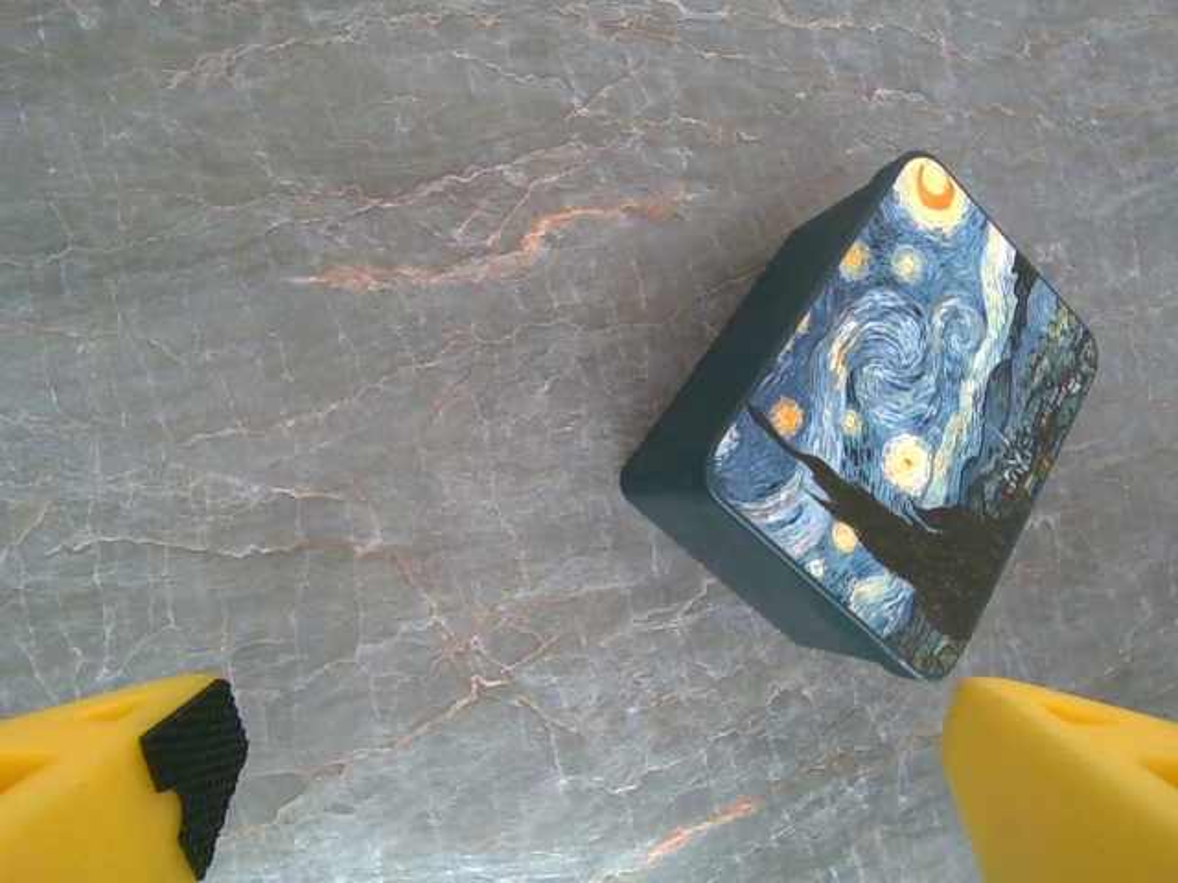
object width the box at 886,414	14.3 centimeters
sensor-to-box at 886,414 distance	26.4 centimeters
